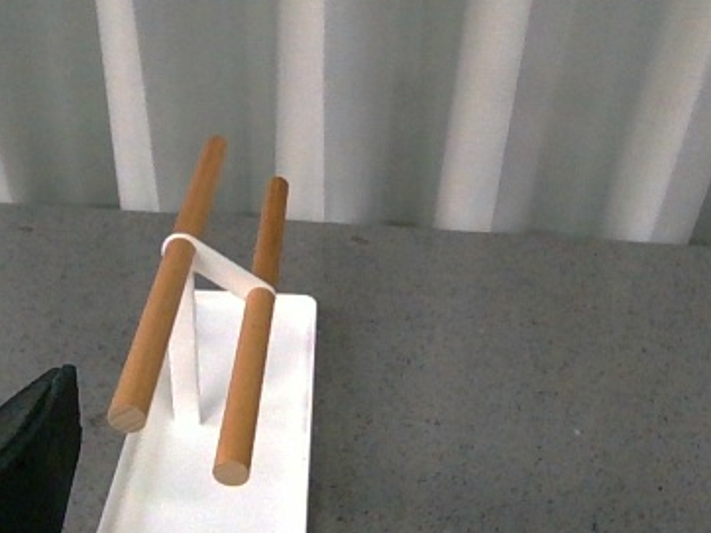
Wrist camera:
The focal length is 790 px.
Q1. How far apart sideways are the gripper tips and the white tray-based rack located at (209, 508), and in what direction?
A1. Left: 7.1 cm.

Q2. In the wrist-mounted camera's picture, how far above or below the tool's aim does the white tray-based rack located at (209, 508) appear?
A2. Down: 27.5 cm.

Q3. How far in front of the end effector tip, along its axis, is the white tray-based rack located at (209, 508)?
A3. Approximately 22.1 cm.

